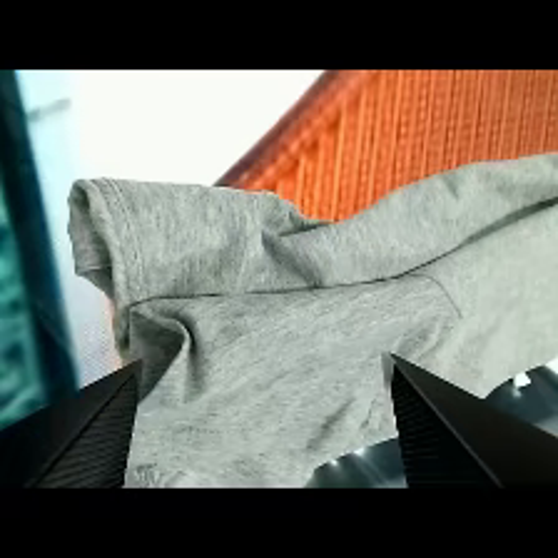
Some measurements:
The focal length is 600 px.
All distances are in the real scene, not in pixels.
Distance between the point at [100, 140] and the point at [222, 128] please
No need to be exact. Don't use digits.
Fifty-two millimetres.
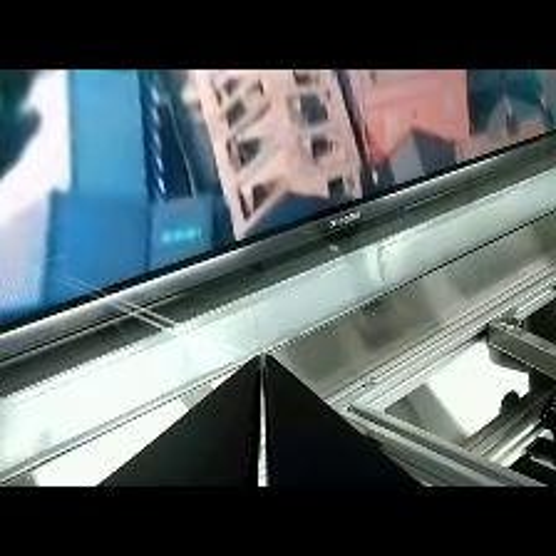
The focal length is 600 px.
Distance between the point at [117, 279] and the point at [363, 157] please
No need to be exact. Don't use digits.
One hundred eighty-two millimetres.
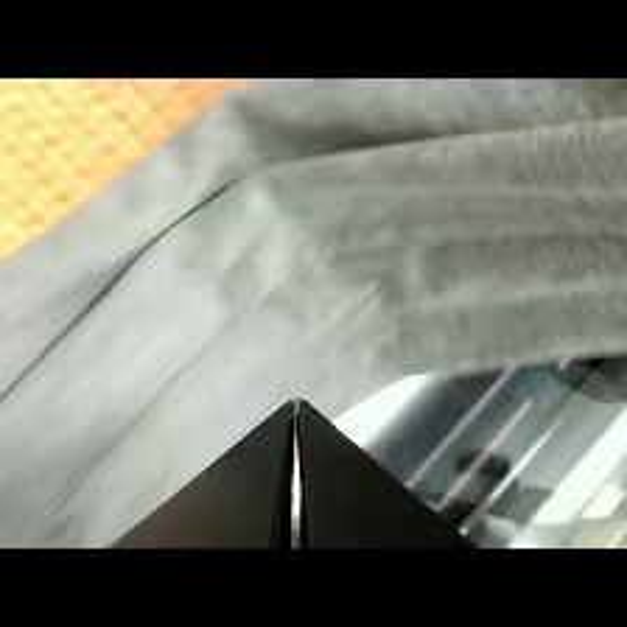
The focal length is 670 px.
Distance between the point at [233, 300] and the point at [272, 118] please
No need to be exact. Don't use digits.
Sixty-nine millimetres.
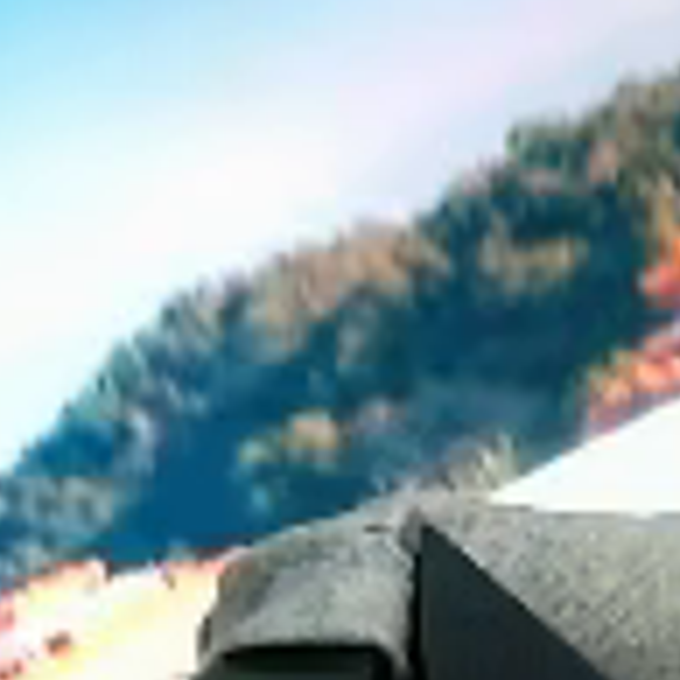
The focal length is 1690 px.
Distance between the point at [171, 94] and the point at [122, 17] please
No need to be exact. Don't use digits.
Forty-four millimetres.
